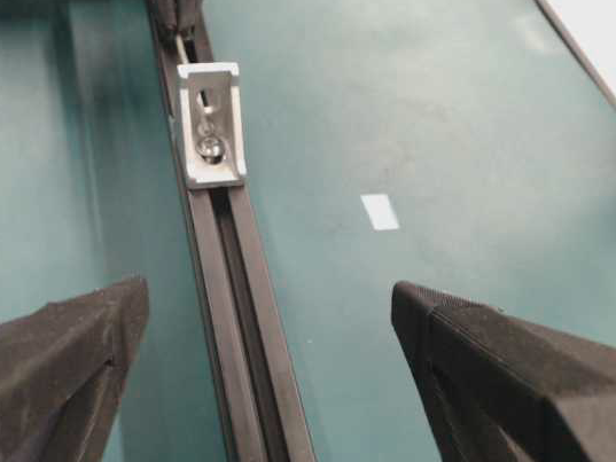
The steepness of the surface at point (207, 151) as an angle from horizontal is 14°.
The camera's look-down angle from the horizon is 49°.
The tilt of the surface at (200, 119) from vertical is 38°.
